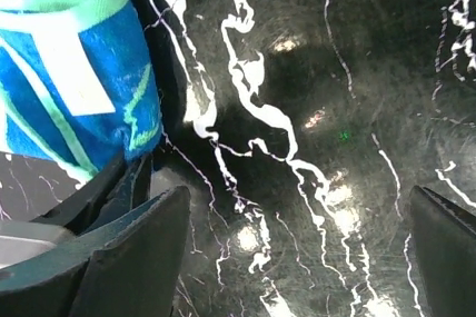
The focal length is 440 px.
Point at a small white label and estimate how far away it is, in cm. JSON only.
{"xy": [59, 47], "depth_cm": 22.8}
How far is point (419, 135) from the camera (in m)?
0.23
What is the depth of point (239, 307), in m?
0.32
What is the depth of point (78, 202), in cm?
22.5
